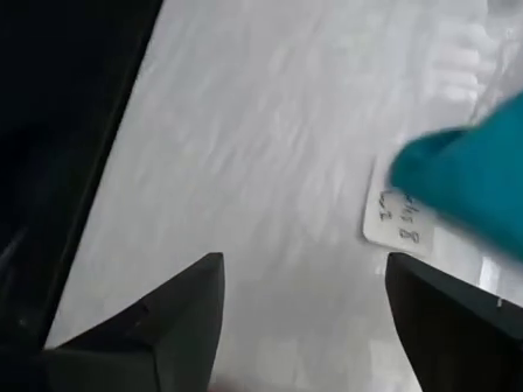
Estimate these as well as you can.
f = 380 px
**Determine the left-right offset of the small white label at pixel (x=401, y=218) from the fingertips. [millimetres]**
right: 55 mm

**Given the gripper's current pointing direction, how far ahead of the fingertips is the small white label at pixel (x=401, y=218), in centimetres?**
around 8.1 cm

